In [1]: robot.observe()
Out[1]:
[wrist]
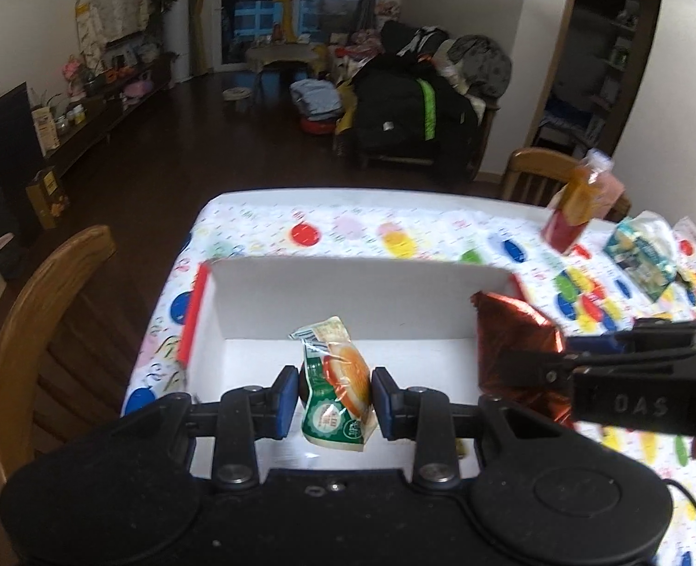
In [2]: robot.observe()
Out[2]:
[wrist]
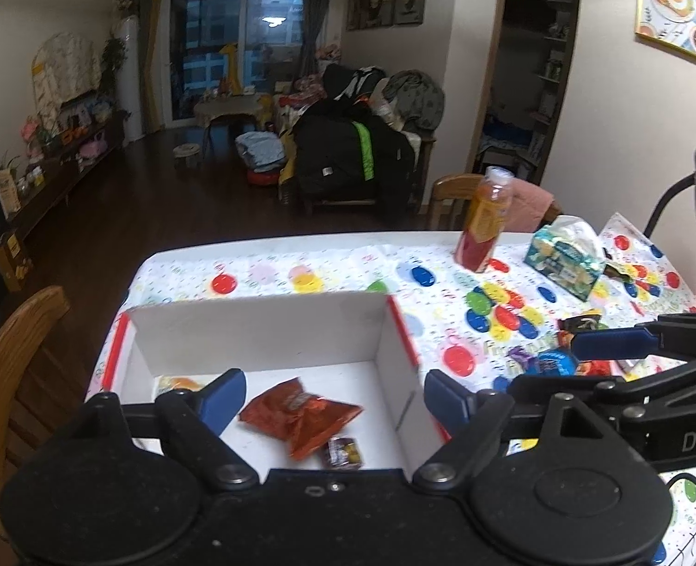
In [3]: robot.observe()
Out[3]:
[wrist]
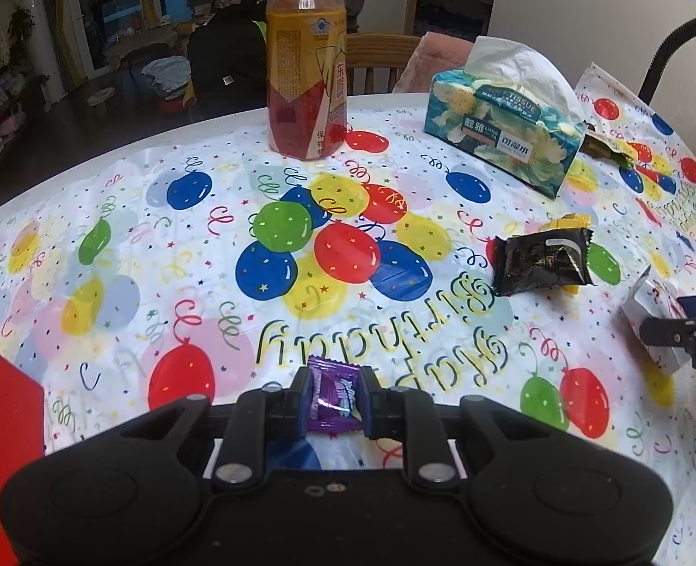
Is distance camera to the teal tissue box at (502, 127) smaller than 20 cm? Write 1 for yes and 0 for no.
0
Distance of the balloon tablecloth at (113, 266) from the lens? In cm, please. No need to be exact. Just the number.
21
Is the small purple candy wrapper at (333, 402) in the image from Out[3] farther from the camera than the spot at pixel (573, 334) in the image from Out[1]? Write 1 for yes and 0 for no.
0
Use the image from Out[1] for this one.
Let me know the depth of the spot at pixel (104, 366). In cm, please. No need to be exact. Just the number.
47
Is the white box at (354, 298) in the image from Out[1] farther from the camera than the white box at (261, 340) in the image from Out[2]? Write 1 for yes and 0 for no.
0
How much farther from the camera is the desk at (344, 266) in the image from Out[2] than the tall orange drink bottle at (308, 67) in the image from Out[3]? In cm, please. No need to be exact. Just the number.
33
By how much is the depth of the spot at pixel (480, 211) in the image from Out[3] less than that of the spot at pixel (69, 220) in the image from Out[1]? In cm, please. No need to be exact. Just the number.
125
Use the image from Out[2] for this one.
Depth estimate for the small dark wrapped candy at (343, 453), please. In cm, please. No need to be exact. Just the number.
29
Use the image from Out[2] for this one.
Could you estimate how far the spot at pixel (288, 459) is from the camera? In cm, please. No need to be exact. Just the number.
30
